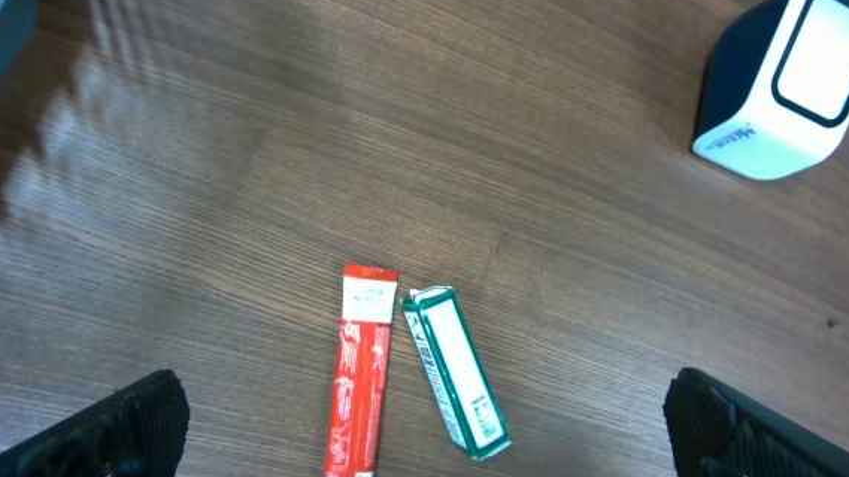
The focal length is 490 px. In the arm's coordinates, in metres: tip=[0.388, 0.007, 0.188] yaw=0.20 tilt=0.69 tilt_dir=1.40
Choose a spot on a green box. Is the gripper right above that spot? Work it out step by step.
Green box: at (469, 407)
Going straight down, the gripper lands at: (329, 339)
Gap right in the picture ≈ 0.075 m
Gap up in the picture ≈ -0.036 m
Picture right, in the arm's axes = (cos(yaw), sin(yaw)) = (cos(0.20), sin(0.20)) = (0.980, 0.199)
Picture up, in the arm's axes = (-sin(yaw), cos(yaw)) = (-0.199, 0.980)
Move = gap right · picture right + gap up · picture up = 0.075 · (0.980, 0.199) + (-0.036) · (-0.199, 0.980) = (0.081, -0.020) m
Target = tip + move = (0.388, 0.007) + (0.081, -0.020) = (0.469, -0.013) m
Distance to move = √(0.081² + (-0.020)²) = 0.083 m
Lined up (within 0.02 m)? 0.083 ≥ 0.02, so no
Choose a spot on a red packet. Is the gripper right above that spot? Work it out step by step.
Red packet: at (370, 283)
Going straight down, the gripper lands at: (329, 339)
Gap right in the picture ≈ 0.023 m
Gap up in the picture ≈ 0.032 m
Picture right, in the arm's axes = (cos(yaw), sin(yaw)) = (cos(0.20), sin(0.20)) = (0.980, 0.199)
Picture up, in the arm's axes = (-sin(yaw), cos(yaw)) = (-0.199, 0.980)
Move = gap right · picture right + gap up · picture up = 0.023 · (0.980, 0.199) + 0.032 · (-0.199, 0.980) = (0.016, 0.036) m
Target = tip + move = (0.388, 0.007) + (0.016, 0.036) = (0.404, 0.043) m
Distance to move = √(0.016² + 0.036²) = 0.039 m
Lined up (within 0.02 m)? 0.039 ≥ 0.02, so no
